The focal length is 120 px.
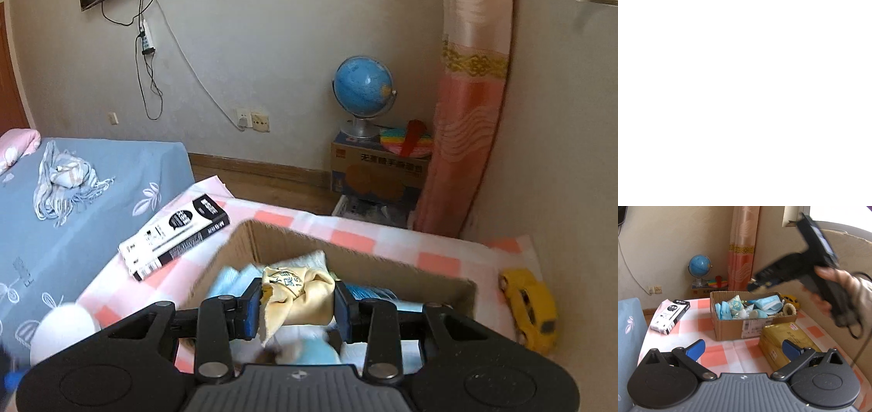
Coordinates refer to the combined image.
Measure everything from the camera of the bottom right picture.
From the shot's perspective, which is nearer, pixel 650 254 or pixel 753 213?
pixel 753 213

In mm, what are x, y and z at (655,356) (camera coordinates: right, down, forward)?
(-73, 38, 71)

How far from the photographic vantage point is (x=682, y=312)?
342 mm

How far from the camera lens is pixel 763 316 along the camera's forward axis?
0.963 ft

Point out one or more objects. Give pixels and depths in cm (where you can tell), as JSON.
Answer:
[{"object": "pink-and-white checked cloth", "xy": [719, 358], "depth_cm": 23.8}, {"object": "pale patterned pouch", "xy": [736, 304], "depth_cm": 35.4}, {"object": "fuzzy beige ring", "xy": [789, 309]}]

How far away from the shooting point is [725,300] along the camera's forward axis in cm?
36.7

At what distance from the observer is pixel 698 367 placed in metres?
0.07

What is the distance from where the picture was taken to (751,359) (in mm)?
247

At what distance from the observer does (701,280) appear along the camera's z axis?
3.517 ft

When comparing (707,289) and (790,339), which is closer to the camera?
(790,339)

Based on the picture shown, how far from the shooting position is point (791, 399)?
39 mm

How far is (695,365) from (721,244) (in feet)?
4.01

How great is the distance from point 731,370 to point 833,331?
0.36 metres

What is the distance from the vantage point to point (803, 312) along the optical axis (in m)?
0.46

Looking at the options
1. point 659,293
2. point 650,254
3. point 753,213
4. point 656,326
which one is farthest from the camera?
point 659,293

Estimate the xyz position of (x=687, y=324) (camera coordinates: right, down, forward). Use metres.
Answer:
(-0.167, 0.043, 0.317)

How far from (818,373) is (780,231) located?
2.270 feet

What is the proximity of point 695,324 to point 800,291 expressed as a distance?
0.44 metres
